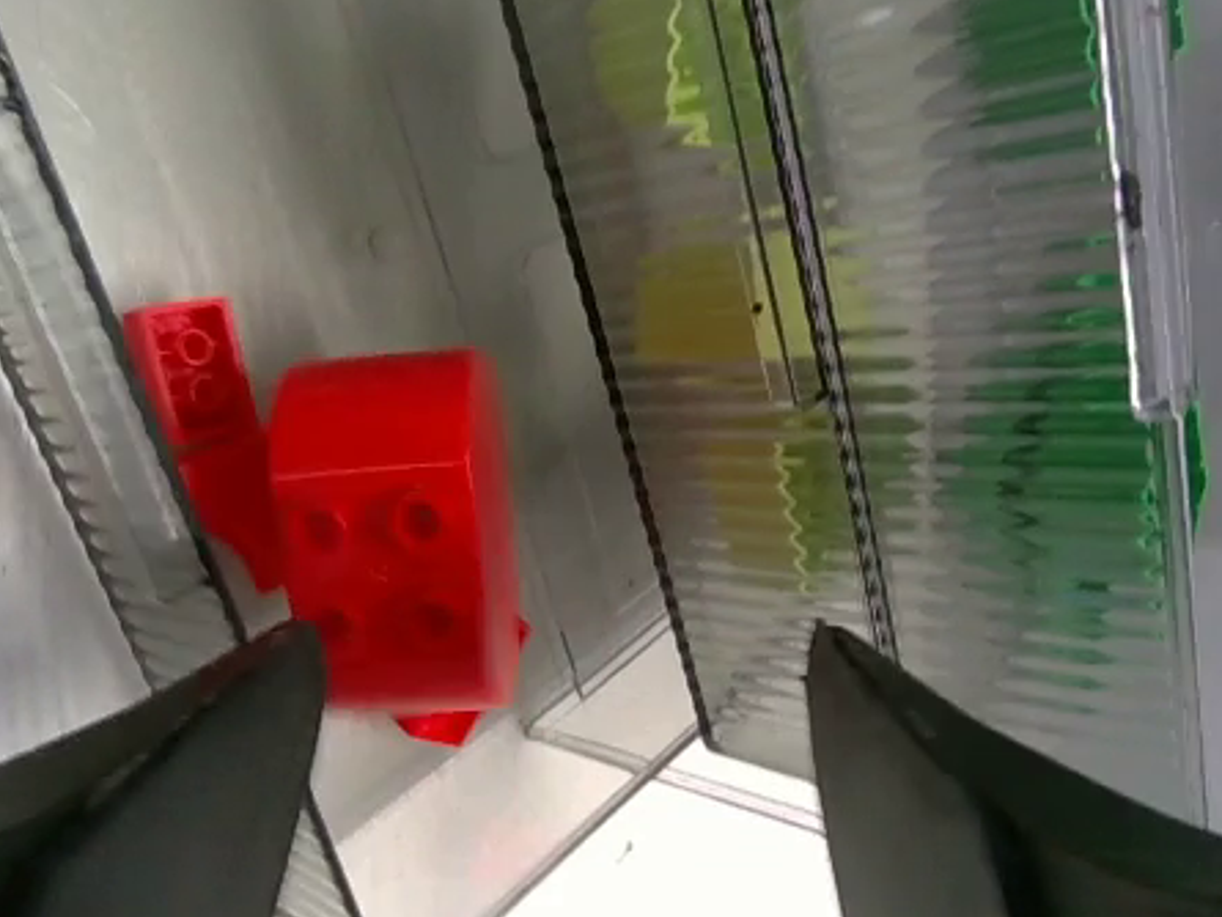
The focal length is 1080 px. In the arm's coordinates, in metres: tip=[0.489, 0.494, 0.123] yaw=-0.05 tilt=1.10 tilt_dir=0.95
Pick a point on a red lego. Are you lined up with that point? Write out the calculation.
Red lego: pixel (391, 470)
Spot straight below the gripper: (475, 633)
Gap right in the image ~ -0.013 m
Gap up in the image ~ 0.024 m
Image right, in the arm's axes = (cos(yaw), sin(yaw)) = (cos(-0.05), sin(-0.05)) = (0.999, -0.050)
Image up, in the arm's axes = (-sin(yaw), cos(yaw)) = (0.050, 0.999)
Move = gap right * image right + gap up * image up = -0.013 * (0.999, -0.050) + 0.024 * (0.050, 0.999) = (-0.012, 0.025) m
Goal = tip + move = (0.489, 0.494) + (-0.012, 0.025) = (0.477, 0.519) m
Length of the move = sqrt((-0.012)**2 + 0.025**2) = 0.028 m
Lined up (within 0.02 m)? 0.028 >= 0.02, so no
